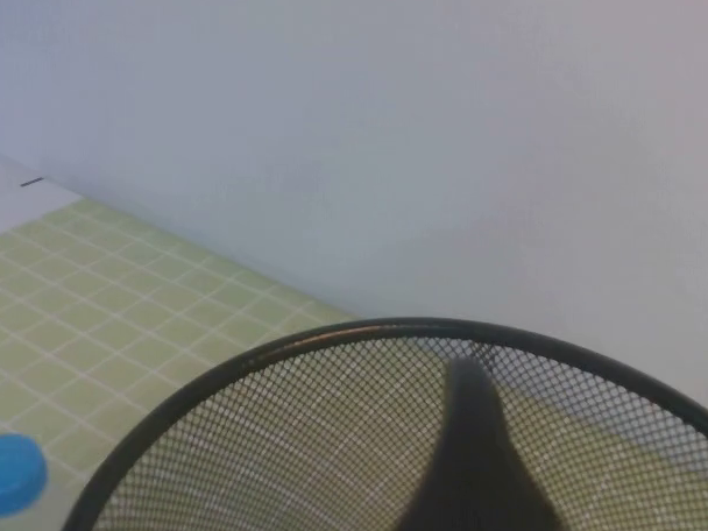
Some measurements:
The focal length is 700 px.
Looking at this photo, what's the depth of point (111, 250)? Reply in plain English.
From the viewpoint of this photo, point (111, 250) is 870 millimeters away.

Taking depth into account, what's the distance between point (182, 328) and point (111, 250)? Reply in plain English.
The segment joining point (182, 328) and point (111, 250) has a length of 192 millimeters.

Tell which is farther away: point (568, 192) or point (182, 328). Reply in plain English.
Of point (568, 192) and point (182, 328), the camera is farther from point (182, 328).

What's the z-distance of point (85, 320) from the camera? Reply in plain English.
The range from the camera to point (85, 320) is 748 millimeters.

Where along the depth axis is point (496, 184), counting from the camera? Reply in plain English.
Relative to the camera, point (496, 184) sits at a depth of 593 millimeters.

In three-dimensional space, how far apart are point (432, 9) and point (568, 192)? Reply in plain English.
The estimated distance from point (568, 192) to point (432, 9) is 177 millimeters.

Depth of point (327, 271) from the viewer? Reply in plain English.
The distance between the lens and point (327, 271) is 767 millimeters.

